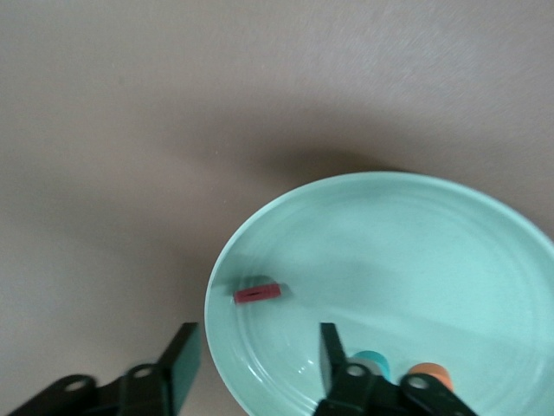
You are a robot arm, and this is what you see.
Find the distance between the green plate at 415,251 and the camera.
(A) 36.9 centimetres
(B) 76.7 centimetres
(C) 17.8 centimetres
(C)
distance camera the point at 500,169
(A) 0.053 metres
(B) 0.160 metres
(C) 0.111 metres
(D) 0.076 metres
(B)
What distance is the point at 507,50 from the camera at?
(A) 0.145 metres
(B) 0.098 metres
(A)
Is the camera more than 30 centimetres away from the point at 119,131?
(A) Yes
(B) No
(B)
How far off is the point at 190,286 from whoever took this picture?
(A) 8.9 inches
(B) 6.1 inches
(A)
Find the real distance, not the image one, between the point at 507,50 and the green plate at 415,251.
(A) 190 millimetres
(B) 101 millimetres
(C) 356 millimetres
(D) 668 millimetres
(B)
